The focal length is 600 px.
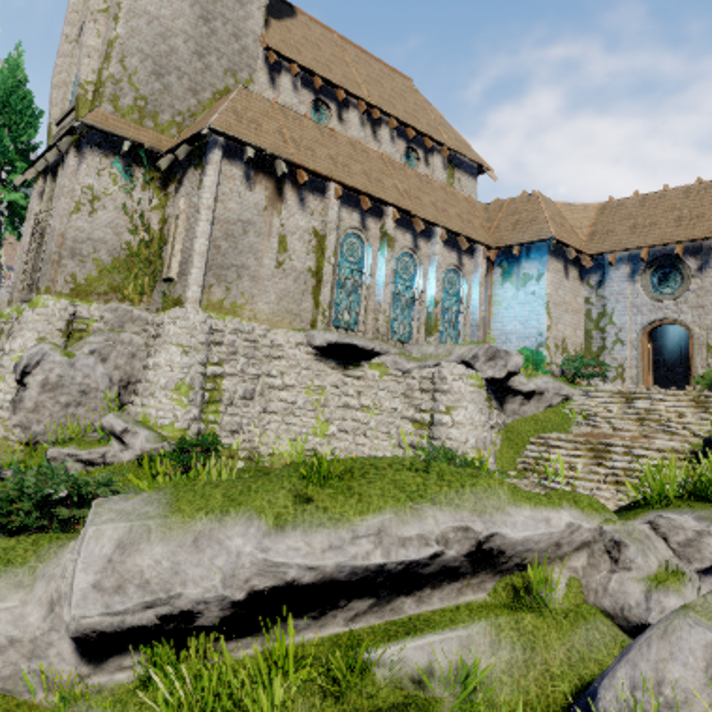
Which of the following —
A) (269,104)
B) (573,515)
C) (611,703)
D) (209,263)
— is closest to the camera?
(611,703)

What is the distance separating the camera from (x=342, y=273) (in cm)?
2182

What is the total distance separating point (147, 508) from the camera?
26.5 feet

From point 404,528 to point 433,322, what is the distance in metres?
17.6

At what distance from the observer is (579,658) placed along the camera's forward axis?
7654 mm

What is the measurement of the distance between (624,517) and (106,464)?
1131 cm

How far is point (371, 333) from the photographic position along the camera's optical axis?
23.1 meters

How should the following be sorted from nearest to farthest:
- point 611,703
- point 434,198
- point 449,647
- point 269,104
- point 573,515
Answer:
point 611,703 → point 449,647 → point 573,515 → point 269,104 → point 434,198

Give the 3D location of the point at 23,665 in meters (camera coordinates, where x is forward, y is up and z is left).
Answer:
(7.81, -3.86, 4.22)

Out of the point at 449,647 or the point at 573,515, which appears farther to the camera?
the point at 573,515

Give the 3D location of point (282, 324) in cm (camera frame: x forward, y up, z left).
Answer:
(2023, 117, 253)

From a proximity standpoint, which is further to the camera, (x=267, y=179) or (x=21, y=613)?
(x=267, y=179)

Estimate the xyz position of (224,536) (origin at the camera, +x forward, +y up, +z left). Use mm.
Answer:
(7594, -2161, 1640)

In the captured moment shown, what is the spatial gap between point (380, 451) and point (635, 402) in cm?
941

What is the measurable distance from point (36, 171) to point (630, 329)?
25063 millimetres

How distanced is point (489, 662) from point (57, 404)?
506 inches

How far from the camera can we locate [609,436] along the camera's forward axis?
20.1 m

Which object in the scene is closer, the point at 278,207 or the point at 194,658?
the point at 194,658

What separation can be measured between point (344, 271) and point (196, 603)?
16.2 m

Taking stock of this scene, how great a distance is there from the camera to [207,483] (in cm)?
873

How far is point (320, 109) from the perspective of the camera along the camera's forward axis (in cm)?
2559

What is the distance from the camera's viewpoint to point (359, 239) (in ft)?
75.0

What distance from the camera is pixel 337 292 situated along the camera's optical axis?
2205cm
